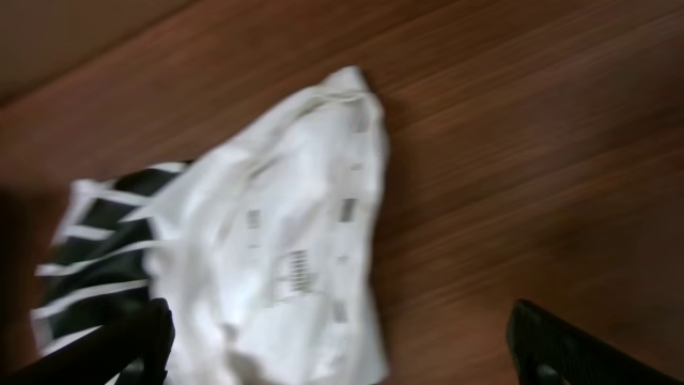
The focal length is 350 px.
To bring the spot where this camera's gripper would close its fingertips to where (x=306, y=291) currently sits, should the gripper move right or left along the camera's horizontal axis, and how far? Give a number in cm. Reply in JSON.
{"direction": "left", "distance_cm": 2.1}

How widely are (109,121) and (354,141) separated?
21.2cm

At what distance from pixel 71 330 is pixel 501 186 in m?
0.320

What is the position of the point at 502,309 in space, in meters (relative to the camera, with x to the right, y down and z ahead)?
(0.100, 0.073, 0.216)

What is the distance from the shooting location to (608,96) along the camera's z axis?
21.5cm

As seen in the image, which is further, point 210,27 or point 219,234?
point 210,27

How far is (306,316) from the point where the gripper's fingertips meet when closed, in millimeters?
123

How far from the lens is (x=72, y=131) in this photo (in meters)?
0.290

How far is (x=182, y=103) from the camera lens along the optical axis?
27.2 cm

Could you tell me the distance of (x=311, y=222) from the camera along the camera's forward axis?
211mm

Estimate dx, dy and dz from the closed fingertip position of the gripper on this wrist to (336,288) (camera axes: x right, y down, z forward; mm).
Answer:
(-3, 24, 115)

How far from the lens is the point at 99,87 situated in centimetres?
28.9

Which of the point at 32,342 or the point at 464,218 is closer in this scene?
the point at 464,218

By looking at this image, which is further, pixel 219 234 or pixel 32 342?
pixel 32 342

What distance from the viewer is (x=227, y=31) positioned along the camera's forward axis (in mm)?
270

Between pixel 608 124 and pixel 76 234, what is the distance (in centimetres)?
38.1

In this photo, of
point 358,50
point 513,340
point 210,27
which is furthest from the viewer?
point 210,27

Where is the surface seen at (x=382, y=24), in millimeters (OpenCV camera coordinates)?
(28, -121, 247)

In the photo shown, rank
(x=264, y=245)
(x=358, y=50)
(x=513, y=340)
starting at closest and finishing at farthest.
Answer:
1. (x=513, y=340)
2. (x=264, y=245)
3. (x=358, y=50)

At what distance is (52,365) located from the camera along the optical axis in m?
0.060

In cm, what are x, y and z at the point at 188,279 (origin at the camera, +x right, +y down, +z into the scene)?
(-10.3, 5.8, 23.1)

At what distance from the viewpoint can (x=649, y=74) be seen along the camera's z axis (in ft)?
0.695

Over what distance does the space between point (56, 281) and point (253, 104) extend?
20.7 cm

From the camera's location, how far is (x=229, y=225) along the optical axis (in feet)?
0.740

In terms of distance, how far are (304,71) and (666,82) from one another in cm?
23.2

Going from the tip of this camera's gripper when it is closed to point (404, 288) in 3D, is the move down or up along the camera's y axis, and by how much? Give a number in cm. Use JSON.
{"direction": "down", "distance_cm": 2.9}

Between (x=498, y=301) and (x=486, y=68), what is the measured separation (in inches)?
5.96
